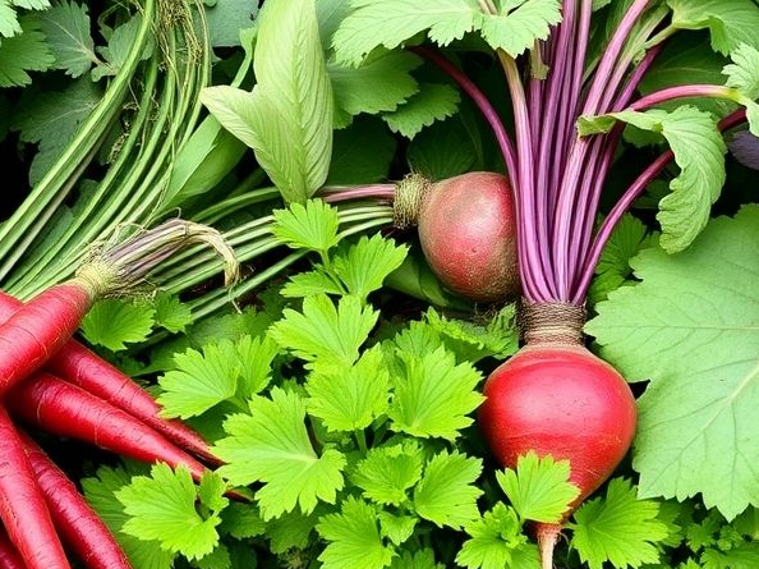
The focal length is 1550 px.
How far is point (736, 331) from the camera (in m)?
0.633
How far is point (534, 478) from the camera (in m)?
0.585
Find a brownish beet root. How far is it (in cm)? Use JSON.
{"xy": [470, 235], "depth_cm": 65.2}
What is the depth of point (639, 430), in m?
0.626
